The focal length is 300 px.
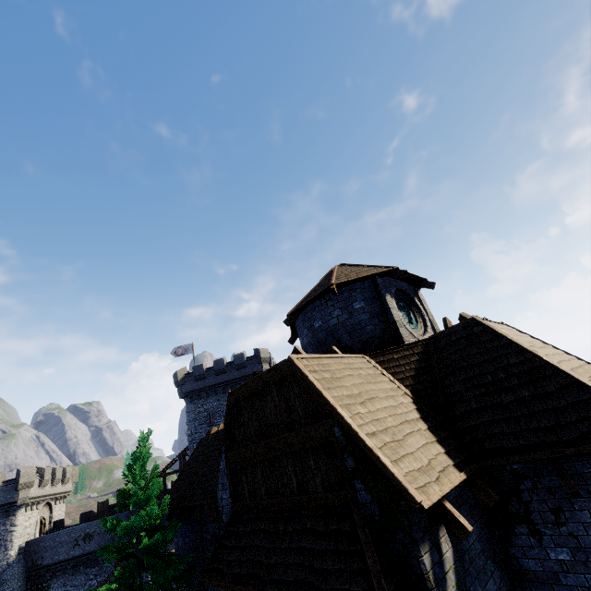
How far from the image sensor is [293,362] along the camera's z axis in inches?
275

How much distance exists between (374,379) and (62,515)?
50.5m

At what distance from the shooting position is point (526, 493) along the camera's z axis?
5.92 metres

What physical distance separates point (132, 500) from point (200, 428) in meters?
21.2

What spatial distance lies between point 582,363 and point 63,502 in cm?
5417

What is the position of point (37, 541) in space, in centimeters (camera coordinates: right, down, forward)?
(-2675, 2550, 3062)

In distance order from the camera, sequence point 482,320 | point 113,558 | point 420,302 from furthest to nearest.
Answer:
1. point 113,558
2. point 420,302
3. point 482,320

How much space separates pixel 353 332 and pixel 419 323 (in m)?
3.28

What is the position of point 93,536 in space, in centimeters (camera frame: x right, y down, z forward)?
(-2107, 2512, 3086)

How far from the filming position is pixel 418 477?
5.09 meters

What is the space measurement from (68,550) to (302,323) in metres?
39.0

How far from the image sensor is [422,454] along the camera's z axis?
5734 mm

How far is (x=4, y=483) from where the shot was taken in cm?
3100

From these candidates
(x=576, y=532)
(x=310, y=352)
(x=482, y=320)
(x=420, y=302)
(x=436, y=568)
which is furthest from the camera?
(x=420, y=302)

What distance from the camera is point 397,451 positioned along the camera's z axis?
552 cm

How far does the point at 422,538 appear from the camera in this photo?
4.62m

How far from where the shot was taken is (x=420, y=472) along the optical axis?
5.25 m

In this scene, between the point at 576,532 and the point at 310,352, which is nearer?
the point at 576,532

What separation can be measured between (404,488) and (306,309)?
7537 millimetres

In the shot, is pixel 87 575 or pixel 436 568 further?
pixel 87 575

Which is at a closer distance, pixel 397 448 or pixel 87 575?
pixel 397 448

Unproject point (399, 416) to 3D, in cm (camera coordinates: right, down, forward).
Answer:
(235, 275, 668)

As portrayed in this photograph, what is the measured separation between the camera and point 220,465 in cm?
877
